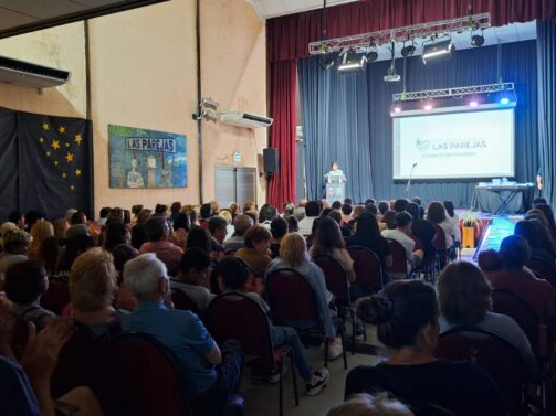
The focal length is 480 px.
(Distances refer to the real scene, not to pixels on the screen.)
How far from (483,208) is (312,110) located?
19.0 ft

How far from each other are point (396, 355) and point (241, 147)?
1081 cm

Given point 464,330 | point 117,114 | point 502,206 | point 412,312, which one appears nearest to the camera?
point 412,312

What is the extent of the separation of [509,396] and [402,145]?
12.7 m

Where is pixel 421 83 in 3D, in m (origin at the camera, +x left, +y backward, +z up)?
(-4.25, -14.42, 3.71)

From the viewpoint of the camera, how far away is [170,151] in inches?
380

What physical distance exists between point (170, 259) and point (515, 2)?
9598mm

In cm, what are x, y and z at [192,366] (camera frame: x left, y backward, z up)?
(37, -207, -69)

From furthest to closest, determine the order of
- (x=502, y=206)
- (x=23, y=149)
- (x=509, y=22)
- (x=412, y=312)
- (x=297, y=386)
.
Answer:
(x=502, y=206), (x=509, y=22), (x=23, y=149), (x=297, y=386), (x=412, y=312)

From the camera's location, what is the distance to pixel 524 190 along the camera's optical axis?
40.0 feet

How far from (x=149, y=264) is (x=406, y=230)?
3.58 meters

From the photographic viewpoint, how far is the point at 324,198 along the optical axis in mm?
14526

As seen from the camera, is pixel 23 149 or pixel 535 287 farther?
pixel 23 149

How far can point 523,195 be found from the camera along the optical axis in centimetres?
1244

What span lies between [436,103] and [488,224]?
15.5 ft

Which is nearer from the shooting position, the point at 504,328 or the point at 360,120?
the point at 504,328

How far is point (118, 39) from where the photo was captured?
28.0 ft

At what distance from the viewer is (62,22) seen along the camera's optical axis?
4.19m

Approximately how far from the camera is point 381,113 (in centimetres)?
1489

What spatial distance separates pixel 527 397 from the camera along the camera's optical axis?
219 cm

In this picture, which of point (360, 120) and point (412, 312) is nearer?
point (412, 312)

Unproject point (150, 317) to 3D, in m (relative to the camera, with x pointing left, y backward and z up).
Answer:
(0.56, -2.06, -0.48)

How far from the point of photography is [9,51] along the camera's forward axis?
651 cm
